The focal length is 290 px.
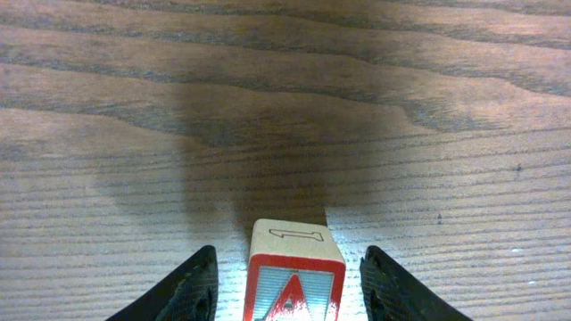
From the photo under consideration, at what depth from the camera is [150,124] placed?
107 millimetres

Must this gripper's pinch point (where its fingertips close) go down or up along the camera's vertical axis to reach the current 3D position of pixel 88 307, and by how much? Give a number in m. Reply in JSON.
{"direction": "down", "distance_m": 0.025}

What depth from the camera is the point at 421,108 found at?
11.2cm

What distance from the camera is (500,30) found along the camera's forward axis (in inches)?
4.32

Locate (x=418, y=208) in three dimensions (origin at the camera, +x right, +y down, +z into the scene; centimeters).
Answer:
(5.4, 1.9, 11.8)

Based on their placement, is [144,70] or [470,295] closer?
[144,70]

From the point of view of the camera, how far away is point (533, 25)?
110 millimetres

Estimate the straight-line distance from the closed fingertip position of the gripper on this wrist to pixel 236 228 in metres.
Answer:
0.028

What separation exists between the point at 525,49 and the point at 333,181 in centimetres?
9.1

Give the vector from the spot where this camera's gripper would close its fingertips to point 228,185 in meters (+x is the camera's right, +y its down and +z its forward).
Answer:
(-0.022, -0.024, 0.017)

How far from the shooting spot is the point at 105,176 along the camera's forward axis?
0.108 m

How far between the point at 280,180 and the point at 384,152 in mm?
42

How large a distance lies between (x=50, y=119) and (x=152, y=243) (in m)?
0.059

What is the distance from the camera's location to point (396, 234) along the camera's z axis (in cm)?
11.9

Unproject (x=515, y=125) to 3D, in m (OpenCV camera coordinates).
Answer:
(0.092, -0.014, 0.115)

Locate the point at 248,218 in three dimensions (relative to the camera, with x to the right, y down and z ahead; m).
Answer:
(-0.015, 0.023, 0.114)

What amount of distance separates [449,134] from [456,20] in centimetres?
4.3

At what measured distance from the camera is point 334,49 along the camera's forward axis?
0.107 m

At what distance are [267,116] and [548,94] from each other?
0.112 meters

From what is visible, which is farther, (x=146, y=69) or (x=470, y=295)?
(x=470, y=295)

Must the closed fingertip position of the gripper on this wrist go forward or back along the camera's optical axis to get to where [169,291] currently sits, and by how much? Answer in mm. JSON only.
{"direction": "back", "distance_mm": 31}

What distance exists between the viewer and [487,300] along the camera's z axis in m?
0.126

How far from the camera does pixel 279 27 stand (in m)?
0.105

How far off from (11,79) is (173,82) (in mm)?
56
